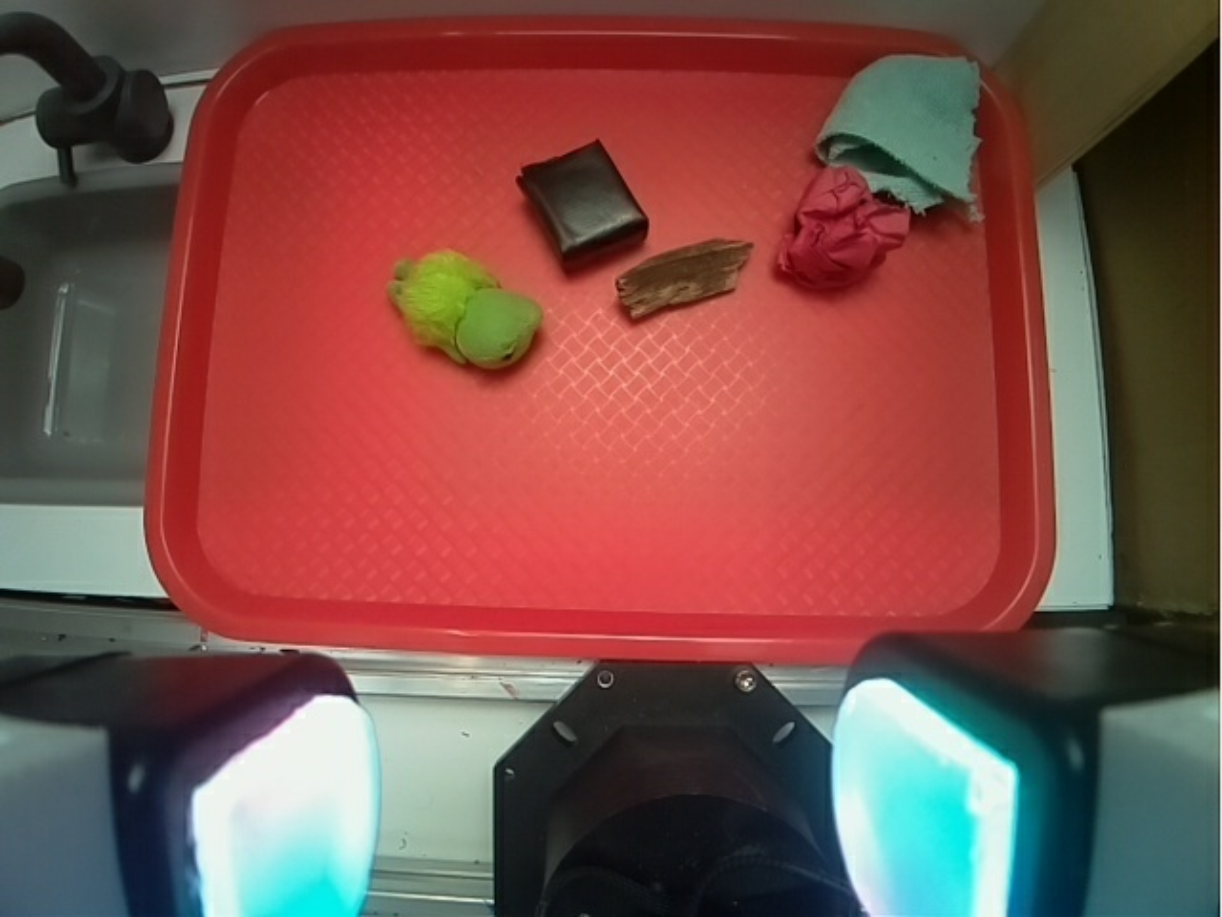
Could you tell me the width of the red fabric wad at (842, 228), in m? 0.044
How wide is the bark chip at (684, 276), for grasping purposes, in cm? 2.5
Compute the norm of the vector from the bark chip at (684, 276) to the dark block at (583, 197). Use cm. 5.8
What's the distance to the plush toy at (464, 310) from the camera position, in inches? 10.7
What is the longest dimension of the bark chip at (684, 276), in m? 0.065
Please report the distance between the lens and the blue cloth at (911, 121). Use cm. 29.2
